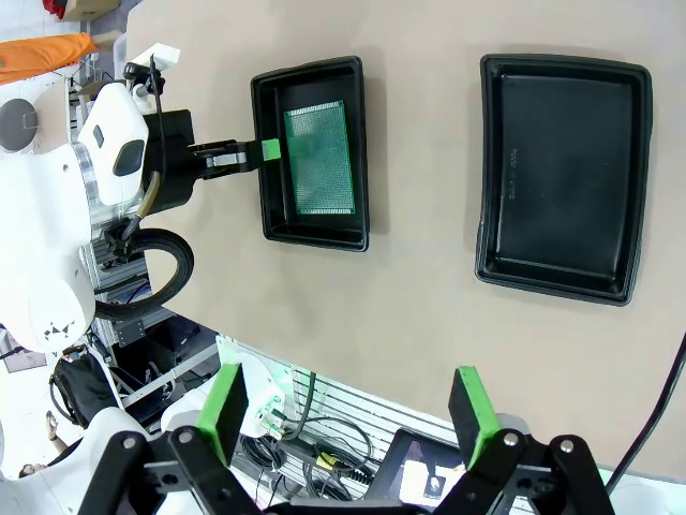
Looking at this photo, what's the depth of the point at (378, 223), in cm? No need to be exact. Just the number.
39
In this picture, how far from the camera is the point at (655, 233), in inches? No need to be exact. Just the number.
10
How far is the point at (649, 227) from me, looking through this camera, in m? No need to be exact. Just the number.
0.25
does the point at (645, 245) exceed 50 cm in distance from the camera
no
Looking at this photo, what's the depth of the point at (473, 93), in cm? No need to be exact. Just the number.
30
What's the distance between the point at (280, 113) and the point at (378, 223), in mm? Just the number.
173
